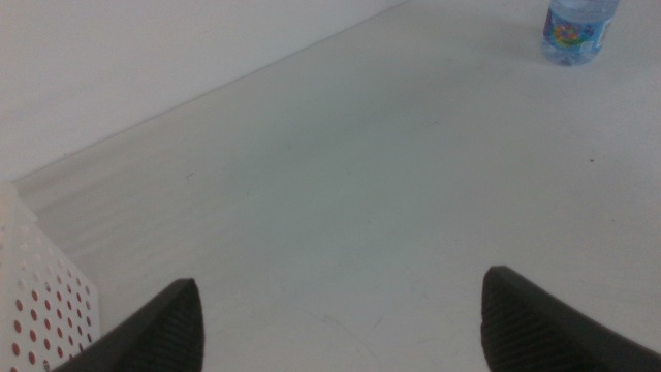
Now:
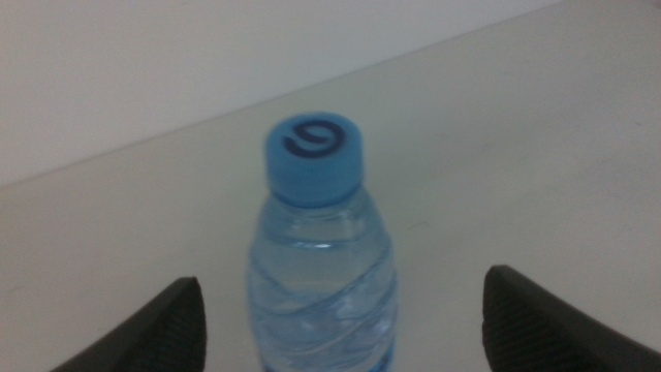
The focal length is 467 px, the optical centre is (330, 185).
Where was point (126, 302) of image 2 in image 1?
[259, 182]
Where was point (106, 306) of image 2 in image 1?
[248, 185]
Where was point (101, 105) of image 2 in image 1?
[215, 58]
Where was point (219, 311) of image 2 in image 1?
[315, 183]
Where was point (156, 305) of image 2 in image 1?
on the gripper
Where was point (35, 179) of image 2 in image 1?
[177, 112]
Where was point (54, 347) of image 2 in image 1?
[225, 208]
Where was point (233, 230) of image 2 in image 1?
[315, 136]
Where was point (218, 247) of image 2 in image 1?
[307, 147]
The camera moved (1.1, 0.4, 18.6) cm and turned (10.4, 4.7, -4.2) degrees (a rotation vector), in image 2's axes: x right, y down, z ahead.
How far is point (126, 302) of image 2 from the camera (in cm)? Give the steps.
In image 1: (259, 182)
Lens distortion: small
With the camera's turn undone = (259, 182) rotated by (-10.4, -4.7, 4.2) degrees = (215, 261)
Parallax in x = 215 − 126 = 89 px
Pixels from centre = 215 − 330 = -115 px
Depth = (focal length × move right − pixels from centre × move ahead) / parallax = (467 × 1.1 − (-115) × 18.6) / 89 = (513.7 − (-2139)) / 89 = 2652.7 / 89 = 29.8 cm
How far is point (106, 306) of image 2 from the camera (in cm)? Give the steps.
In image 1: (248, 185)
Lens distortion: small
With the camera's turn undone = (248, 185) rotated by (-10.4, -4.7, 4.2) degrees = (203, 264)
Parallax in x = 203 − 106 = 97 px
Pixels from centre = 203 − 330 = -127 px
Depth = (focal length × move right − pixels from centre × move ahead) / parallax = (467 × 1.1 − (-127) × 18.6) / 97 = (513.7 − (-2362.2)) / 97 = 2875.9 / 97 = 29.6 cm
